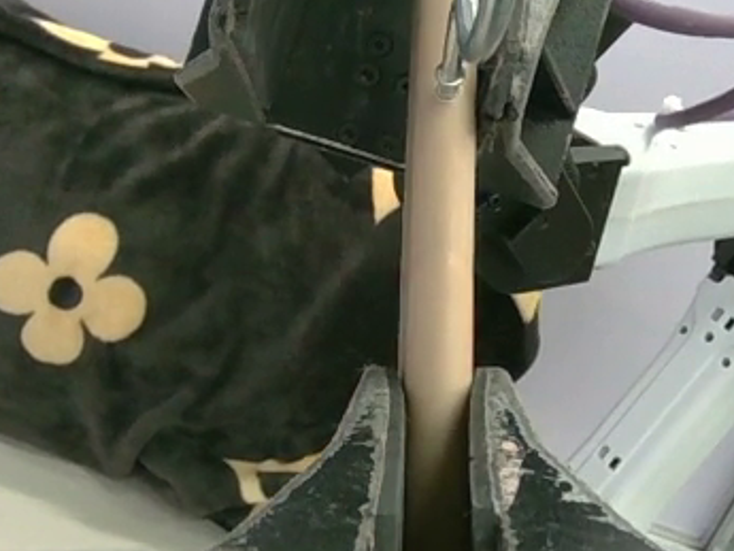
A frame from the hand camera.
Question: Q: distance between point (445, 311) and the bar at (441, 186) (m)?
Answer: 0.020 m

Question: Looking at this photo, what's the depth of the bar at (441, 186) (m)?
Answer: 0.143 m

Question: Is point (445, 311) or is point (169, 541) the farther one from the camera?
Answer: Point (169, 541)

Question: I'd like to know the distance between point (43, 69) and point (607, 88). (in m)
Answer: 0.430 m

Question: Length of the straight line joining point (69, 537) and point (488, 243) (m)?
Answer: 0.426 m

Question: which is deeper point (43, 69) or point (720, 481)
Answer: Point (720, 481)

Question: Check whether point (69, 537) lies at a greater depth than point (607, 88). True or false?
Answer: False

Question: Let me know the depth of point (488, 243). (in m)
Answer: 0.345 m

